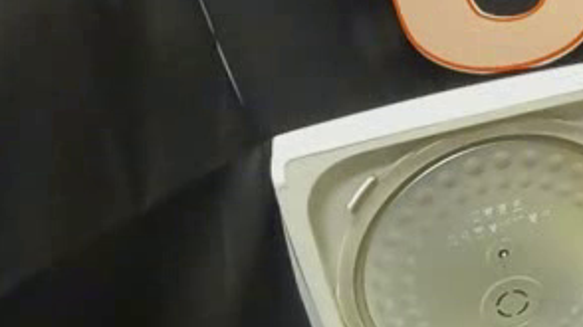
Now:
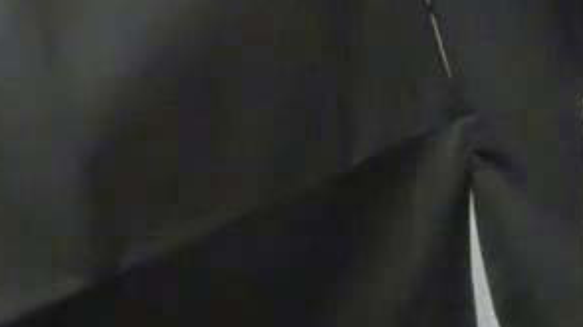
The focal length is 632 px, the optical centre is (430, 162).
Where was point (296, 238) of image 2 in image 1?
[97, 287]
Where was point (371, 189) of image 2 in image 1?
[170, 227]
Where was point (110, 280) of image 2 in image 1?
out of view
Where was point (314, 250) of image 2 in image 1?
[118, 296]
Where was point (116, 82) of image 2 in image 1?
out of view
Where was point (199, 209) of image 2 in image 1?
out of view
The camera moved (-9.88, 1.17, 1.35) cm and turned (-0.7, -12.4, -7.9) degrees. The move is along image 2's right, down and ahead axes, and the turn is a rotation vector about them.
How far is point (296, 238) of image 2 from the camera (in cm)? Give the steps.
In image 1: (97, 287)
Lens distortion: too large to triangulate
Depth by eye: about 68.5 cm
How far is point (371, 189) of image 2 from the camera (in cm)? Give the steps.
In image 1: (170, 227)
Lens distortion: too large to triangulate
Depth by eye: about 82.0 cm
